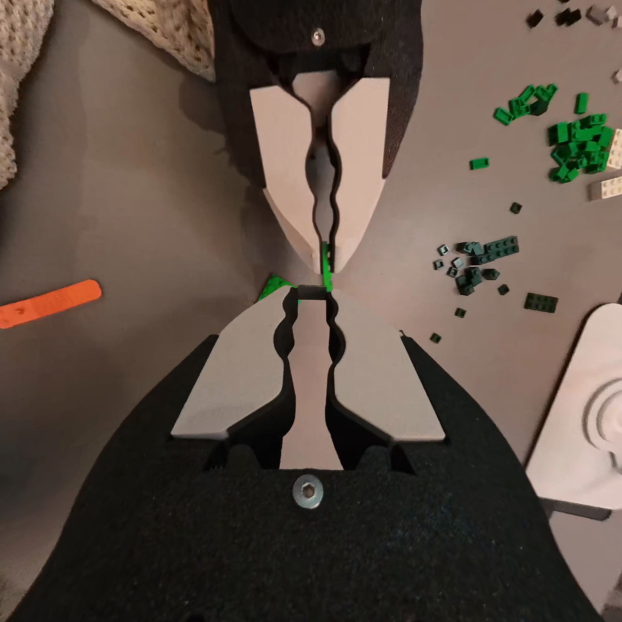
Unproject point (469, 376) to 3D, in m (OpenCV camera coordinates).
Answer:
(0.161, 0.066, 0.266)

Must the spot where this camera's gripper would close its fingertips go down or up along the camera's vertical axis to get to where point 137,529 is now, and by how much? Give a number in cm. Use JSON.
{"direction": "down", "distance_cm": 4.7}

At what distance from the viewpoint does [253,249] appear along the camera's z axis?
0.721ft

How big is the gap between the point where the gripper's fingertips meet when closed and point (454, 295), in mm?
175

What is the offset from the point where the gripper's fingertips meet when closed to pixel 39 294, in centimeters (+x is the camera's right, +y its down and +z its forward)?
(-21.1, -0.3, 5.9)

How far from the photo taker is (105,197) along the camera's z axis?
0.199 meters

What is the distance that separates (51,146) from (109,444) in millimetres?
244

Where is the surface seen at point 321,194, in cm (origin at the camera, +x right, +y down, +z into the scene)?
(0.9, -9.9, 22.1)

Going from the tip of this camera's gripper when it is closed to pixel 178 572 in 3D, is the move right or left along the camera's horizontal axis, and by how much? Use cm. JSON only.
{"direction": "left", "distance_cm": 2.1}

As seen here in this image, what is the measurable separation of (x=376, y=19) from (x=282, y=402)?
15.3 cm

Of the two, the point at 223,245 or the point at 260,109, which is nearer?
the point at 260,109

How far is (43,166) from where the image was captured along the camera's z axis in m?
0.191

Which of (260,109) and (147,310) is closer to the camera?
(260,109)

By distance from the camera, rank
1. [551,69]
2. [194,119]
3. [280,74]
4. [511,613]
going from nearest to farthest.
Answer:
1. [511,613]
2. [280,74]
3. [194,119]
4. [551,69]

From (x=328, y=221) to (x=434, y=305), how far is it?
0.421ft

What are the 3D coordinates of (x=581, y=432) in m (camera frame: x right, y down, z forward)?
(0.300, 0.135, 0.290)

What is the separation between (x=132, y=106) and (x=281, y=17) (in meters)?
0.152

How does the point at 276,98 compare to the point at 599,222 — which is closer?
the point at 276,98

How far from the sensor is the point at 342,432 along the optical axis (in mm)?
72

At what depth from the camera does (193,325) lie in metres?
0.222

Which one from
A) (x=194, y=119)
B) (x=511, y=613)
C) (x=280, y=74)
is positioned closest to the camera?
(x=511, y=613)

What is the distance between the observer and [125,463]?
0.057 metres

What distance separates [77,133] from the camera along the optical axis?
0.191 metres

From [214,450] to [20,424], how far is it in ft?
0.895

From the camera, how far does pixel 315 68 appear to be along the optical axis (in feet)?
0.411

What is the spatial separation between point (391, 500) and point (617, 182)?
14.54 inches

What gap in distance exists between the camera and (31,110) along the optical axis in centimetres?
18.5
